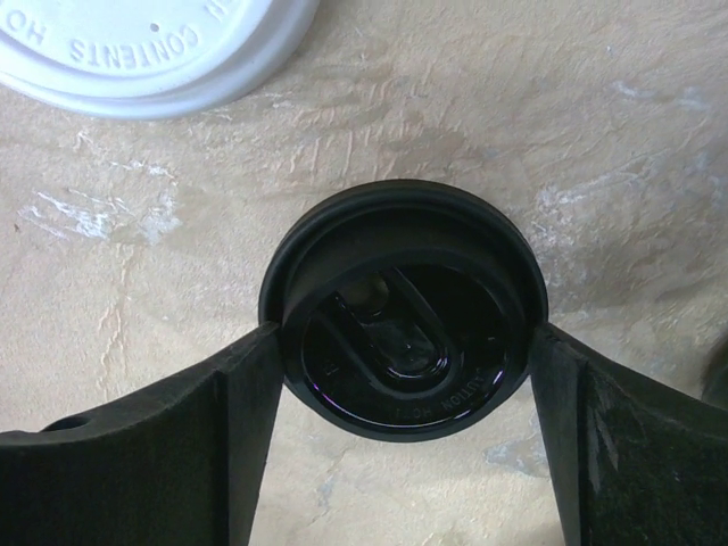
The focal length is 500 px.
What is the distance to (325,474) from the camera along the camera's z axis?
19.3 centimetres

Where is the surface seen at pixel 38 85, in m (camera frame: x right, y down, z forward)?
(-0.066, -0.038, 0.108)

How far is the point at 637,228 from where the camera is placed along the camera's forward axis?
0.139 meters

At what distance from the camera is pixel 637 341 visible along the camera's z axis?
157 mm

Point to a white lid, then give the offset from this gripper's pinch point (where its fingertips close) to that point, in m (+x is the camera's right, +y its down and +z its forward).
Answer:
[114, 46], offset (-0.062, -0.062, -0.047)

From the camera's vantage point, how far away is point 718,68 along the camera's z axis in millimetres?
119

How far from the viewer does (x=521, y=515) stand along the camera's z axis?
0.197 metres

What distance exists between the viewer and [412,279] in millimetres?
135

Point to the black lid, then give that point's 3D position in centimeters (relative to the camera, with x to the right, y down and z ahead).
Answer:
[404, 341], at (1.2, 2.0, 14.4)

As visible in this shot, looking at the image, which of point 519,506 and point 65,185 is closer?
point 65,185

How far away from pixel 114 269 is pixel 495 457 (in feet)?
0.483

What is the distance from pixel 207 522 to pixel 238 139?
93 millimetres

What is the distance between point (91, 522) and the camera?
6.3 cm

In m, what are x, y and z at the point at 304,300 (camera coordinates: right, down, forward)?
(-0.016, 0.008, 0.135)

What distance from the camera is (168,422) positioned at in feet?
0.263

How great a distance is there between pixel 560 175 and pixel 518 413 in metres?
0.087

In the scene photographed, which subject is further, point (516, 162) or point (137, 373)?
point (137, 373)

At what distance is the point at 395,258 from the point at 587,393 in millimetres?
57
